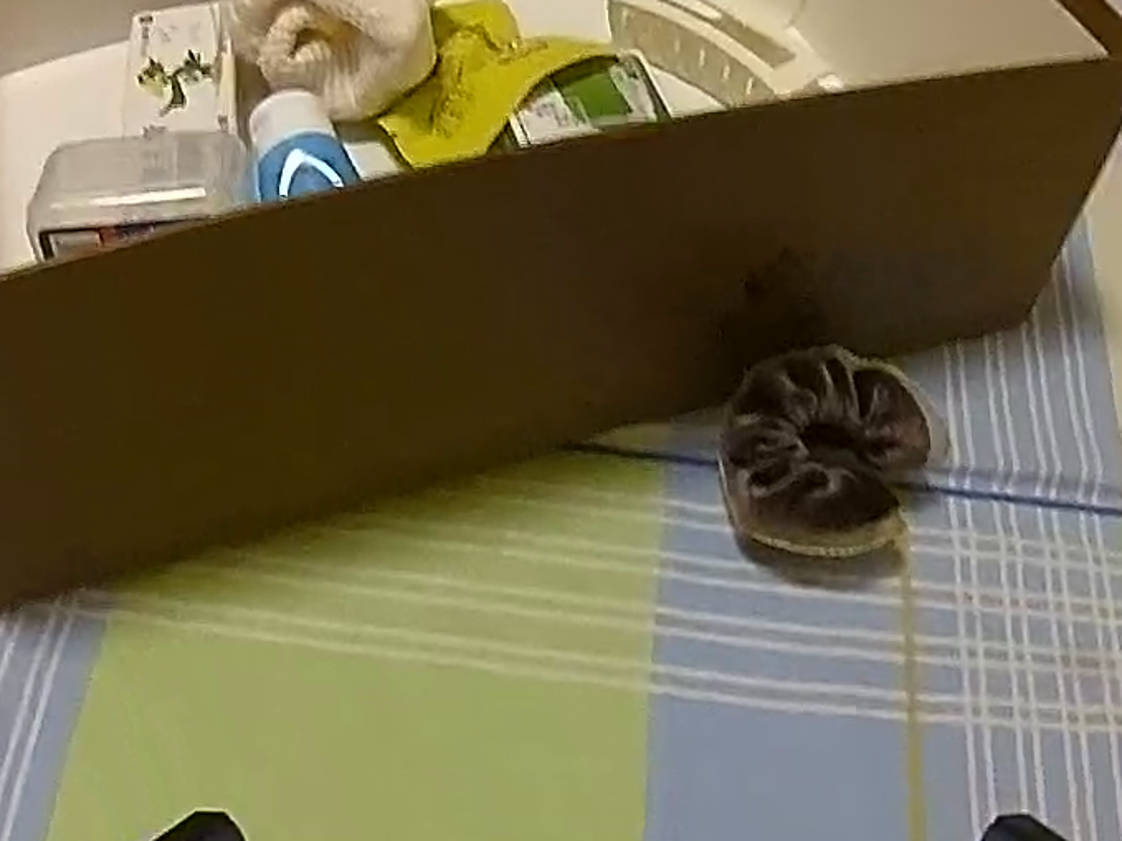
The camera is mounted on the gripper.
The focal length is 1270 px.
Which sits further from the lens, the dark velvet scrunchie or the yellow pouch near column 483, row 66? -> yellow pouch
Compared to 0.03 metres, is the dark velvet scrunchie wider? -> yep
